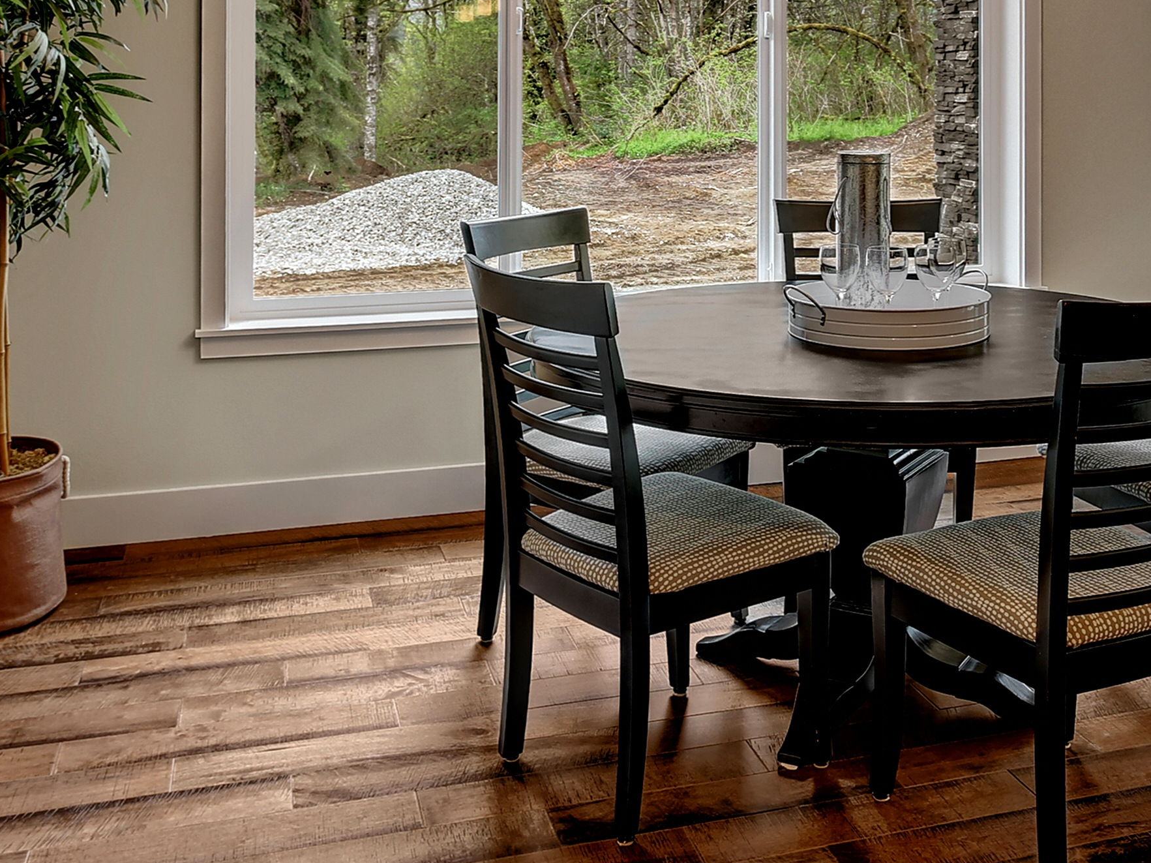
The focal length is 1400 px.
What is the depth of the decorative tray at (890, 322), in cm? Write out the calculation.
Edges: (787, 317), (989, 315)
Actual size: about 37.3 cm
Size in the image = sqrt((989 - 787)^2 + (317 - 315)^2) = 202 px
Depth = focal length * actual size / size in the image = 1400 * 37.3 / 202 = 258.5 cm
